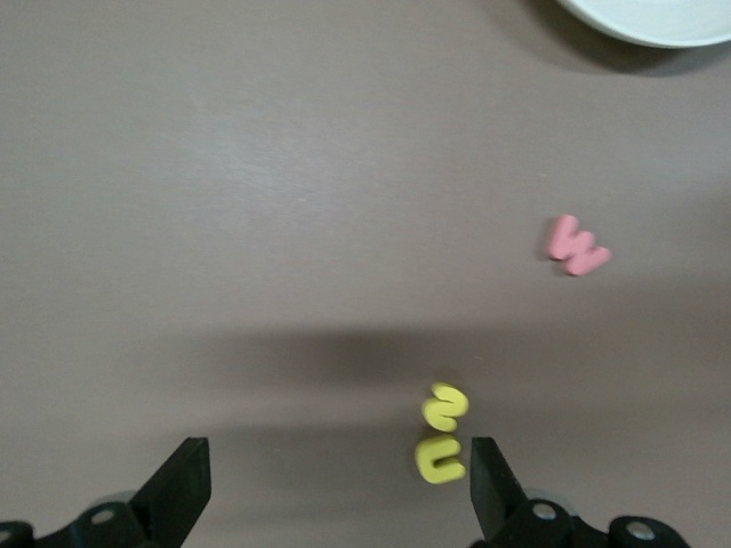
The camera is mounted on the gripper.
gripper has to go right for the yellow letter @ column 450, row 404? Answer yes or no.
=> yes
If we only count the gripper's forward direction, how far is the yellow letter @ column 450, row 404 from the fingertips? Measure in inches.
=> 3.1 inches
